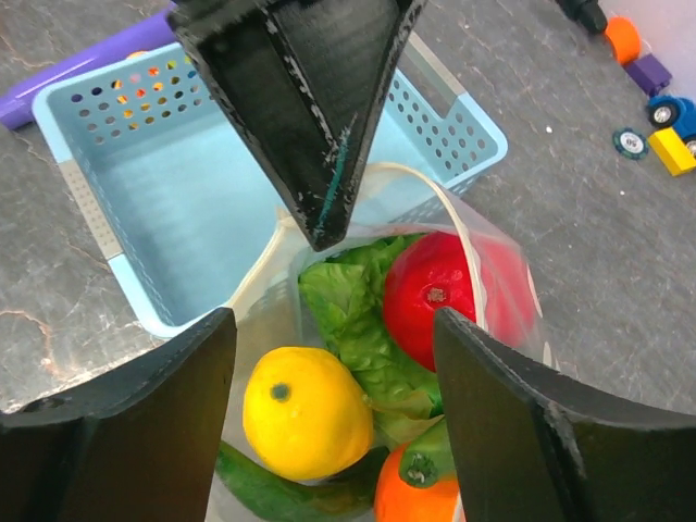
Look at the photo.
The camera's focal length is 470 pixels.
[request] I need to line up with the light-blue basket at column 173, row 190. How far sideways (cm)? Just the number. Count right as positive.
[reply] -14.0
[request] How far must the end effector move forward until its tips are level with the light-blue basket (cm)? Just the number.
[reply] 21.9
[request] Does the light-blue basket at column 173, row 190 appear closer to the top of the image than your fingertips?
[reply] yes
